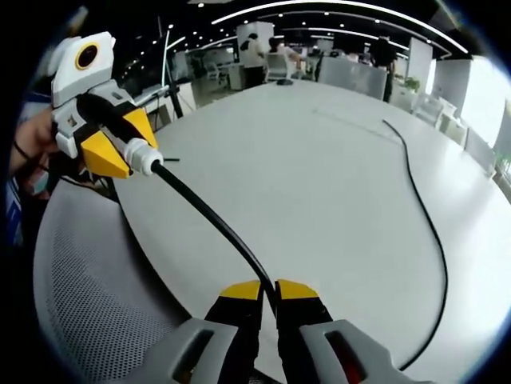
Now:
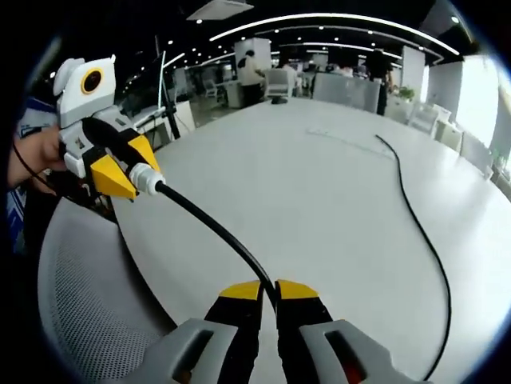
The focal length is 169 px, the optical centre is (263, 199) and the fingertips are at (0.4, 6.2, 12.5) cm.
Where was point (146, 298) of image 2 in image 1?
[151, 278]
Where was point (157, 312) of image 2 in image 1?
[163, 295]
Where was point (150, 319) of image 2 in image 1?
[155, 303]
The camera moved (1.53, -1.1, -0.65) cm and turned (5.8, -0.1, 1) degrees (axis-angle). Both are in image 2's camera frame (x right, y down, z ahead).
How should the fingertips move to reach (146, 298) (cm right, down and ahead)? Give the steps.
Match in image 1: (151, 278)
Lens distortion: too large to triangulate
Depth ≈ 17.7 cm
Right of the camera ≈ -17.6 cm
Down from the camera ≈ 14.9 cm
Offset = (right, down, depth) − fingertips = (-17.6, 14.9, 17.7) − (0.4, 6.2, 12.5) = (-18.0, 8.7, 5.2) cm
Between the fingers? no
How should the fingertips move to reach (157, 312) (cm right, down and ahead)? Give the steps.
Match in image 1: (163, 295)
Lens distortion: too large to triangulate
Depth ≈ 16.4 cm
Right of the camera ≈ -14.9 cm
Down from the camera ≈ 16.0 cm
Offset = (right, down, depth) − fingertips = (-14.9, 16.0, 16.4) − (0.4, 6.2, 12.5) = (-15.3, 9.8, 3.9) cm
Between the fingers? no
